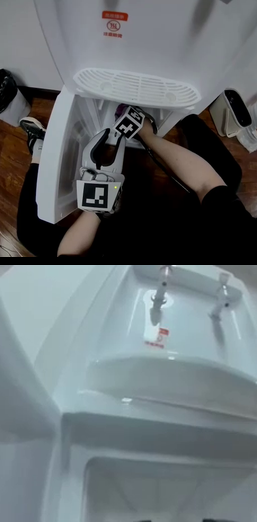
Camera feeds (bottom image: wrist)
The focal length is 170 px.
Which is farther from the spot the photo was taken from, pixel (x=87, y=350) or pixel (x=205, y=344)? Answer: pixel (x=205, y=344)
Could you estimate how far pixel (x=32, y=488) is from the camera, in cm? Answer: about 12.2 centimetres
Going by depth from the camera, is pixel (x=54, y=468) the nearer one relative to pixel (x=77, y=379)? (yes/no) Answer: yes
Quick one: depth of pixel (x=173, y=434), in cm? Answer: about 16.4 centimetres
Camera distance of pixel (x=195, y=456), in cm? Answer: about 17.9 centimetres
